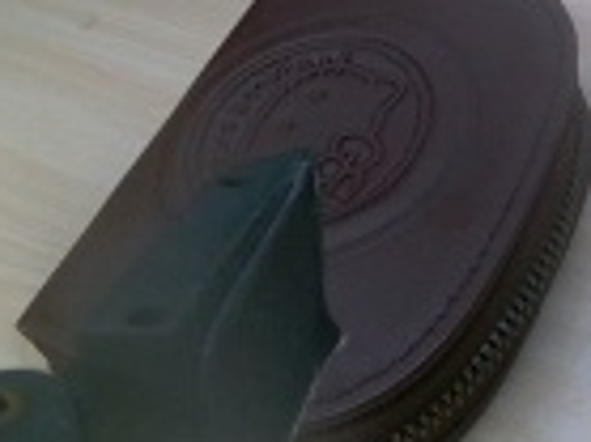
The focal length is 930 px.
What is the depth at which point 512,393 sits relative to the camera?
6.44 inches

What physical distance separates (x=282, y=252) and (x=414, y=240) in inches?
2.77

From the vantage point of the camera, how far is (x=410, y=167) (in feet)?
0.55

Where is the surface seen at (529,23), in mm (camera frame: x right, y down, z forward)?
(45, -39, 176)

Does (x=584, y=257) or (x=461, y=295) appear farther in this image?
(x=584, y=257)

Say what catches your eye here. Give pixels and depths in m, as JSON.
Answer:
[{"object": "brown zip pouch", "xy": [367, 180], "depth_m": 0.169}]

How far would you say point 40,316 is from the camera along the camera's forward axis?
0.612 ft

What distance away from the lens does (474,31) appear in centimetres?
18.1

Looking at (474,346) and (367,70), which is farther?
(367,70)

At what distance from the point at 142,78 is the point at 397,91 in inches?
3.73

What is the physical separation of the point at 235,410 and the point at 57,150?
0.594 feet

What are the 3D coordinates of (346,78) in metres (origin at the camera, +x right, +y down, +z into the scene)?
(0.010, -0.028, 0.186)

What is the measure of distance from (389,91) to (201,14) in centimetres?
9.6

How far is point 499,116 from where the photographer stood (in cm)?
16.5

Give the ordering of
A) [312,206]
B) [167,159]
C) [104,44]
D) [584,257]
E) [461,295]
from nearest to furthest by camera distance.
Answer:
[312,206] < [461,295] < [584,257] < [167,159] < [104,44]

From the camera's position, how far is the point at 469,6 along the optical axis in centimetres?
18.5

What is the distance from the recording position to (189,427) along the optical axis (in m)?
0.07

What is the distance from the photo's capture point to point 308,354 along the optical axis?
96mm
